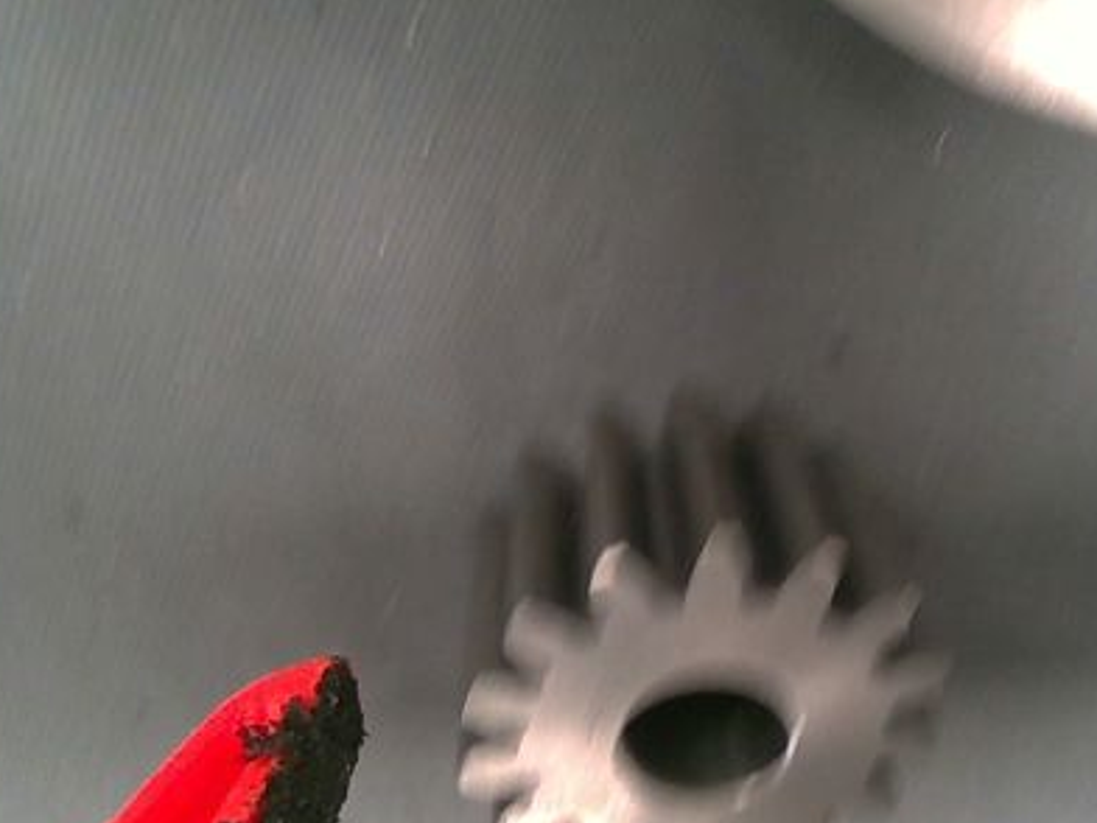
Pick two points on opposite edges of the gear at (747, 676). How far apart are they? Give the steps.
Real size ≈ 3.6 cm
Edges: (511, 616), (905, 716)
Size in pixels = √((905 − 511)² + (716 − 616)²) = 406 px
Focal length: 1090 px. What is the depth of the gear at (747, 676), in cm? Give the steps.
Depth = focal length × real size ÷ size in pixels = 1090 × 3.6 ÷ 406 = 9.7 cm
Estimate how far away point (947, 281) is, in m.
0.101
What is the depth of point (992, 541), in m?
0.118
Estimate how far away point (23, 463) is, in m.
0.101
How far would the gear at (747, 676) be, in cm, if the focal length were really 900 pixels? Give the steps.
Depth = focal length × real size ÷ size in pixels = 900 × 3.6 ÷ 406 = 8.0 cm
